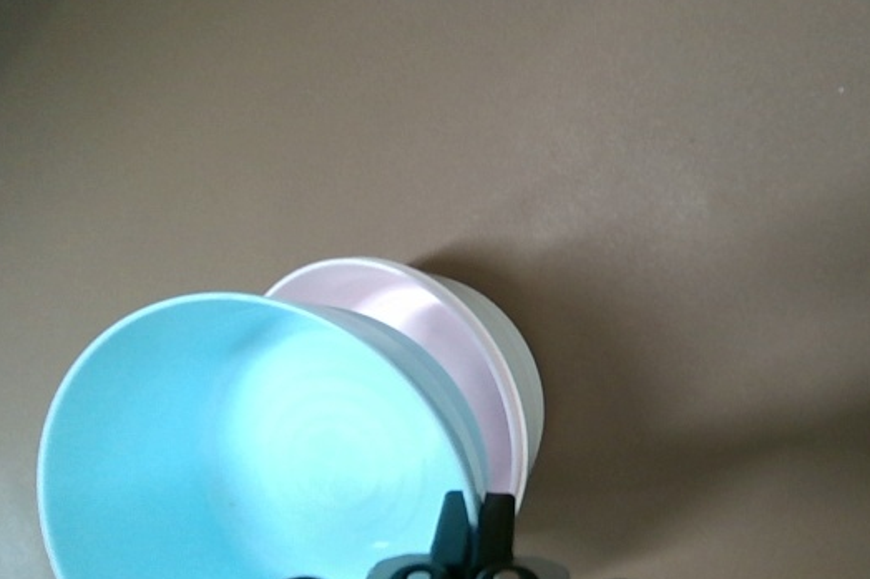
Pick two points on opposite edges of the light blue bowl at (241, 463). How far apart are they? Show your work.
Real size ≈ 11.1 cm
Opposite edges: (39, 506), (453, 399)
Size in the image = √((453 − 39)² + (506 − 399)²) = 428 px
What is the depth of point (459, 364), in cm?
22.7
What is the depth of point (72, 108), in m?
0.331
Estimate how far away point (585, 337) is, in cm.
23.7
